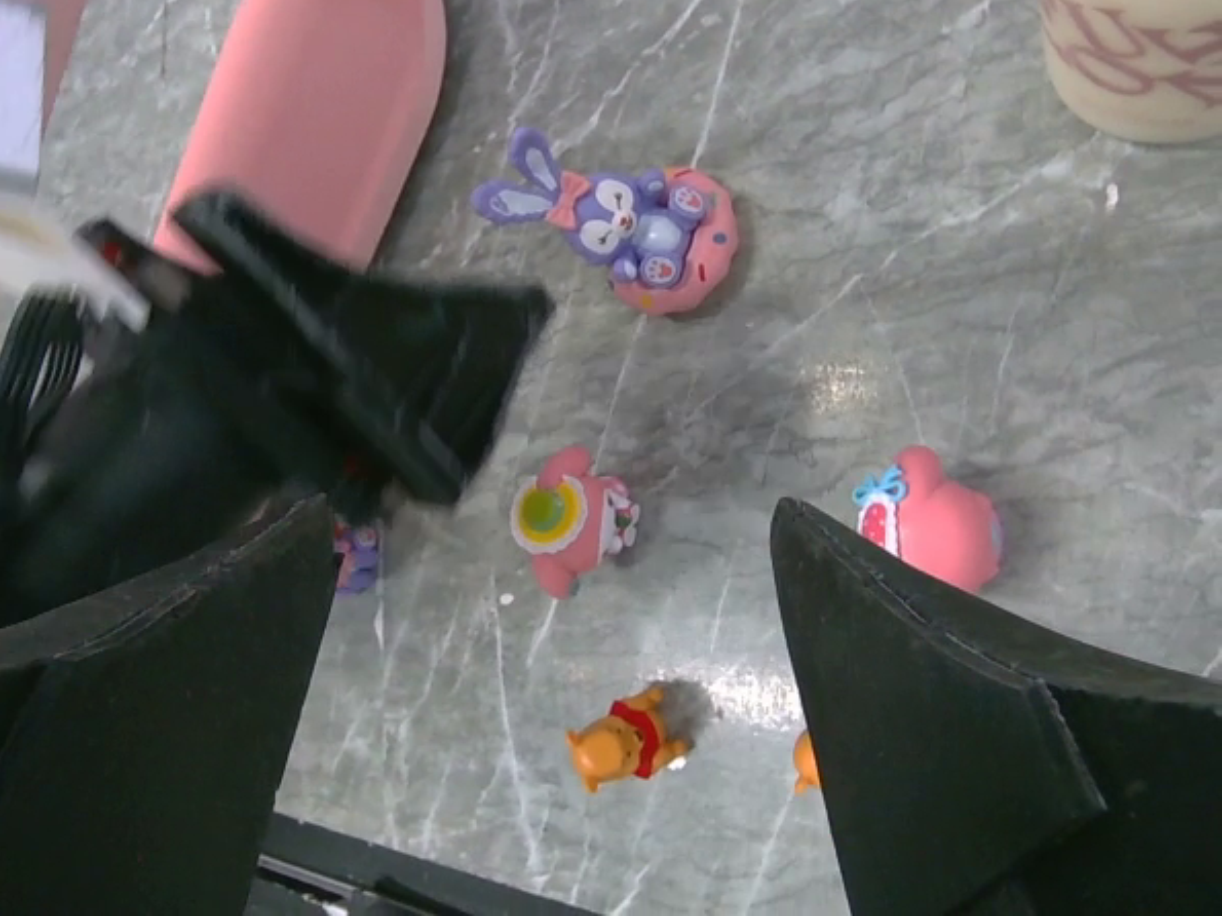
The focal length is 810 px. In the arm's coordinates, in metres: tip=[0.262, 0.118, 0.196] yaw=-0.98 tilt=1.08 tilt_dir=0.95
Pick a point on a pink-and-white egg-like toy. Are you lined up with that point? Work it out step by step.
Pink-and-white egg-like toy: pixel (935, 514)
Spot straight below the gripper: (848, 505)
Offset right in the image ≈ 0.040 m
Offset up in the image ≈ -0.001 m
Image right, in the arm's axes = (cos(yaw), sin(yaw)) = (cos(-0.98), sin(-0.98)) = (0.557, -0.830)
Image up, in the arm's axes = (-sin(yaw), cos(yaw)) = (0.830, 0.557)
Move = offset right × image right + offset up × image up = 0.040 × (0.557, -0.830) + (-0.001) × (0.830, 0.557) = (0.021, -0.034) m
New position = tip + move = (0.262, 0.118) + (0.021, -0.034) = (0.283, 0.084) m
Distance to move = √(0.021² + (-0.034)²) = 0.040 m
Lined up (within 0.02 m)? 0.040 ≥ 0.02, so no
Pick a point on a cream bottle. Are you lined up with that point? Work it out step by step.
Cream bottle: pixel (1130, 33)
Spot straight below the gripper: (848, 505)
Offset right in the image ≈ 0.096 m
Offset up in the image ≈ 0.118 m
Image right, in the arm's axes = (cos(yaw), sin(yaw)) = (cos(-0.98), sin(-0.98)) = (0.557, -0.830)
Image up, in the arm's axes = (-sin(yaw), cos(yaw)) = (0.830, 0.557)
Move = offset right × image right + offset up × image up = 0.096 × (0.557, -0.830) + 0.118 × (0.830, 0.557) = (0.151, -0.014) m
New position = tip + move = (0.262, 0.118) + (0.151, -0.014) = (0.413, 0.104) m
Distance to move = √(0.151² + (-0.014)²) = 0.152 m
Lined up (within 0.02 m)? 0.152 ≥ 0.02, so no
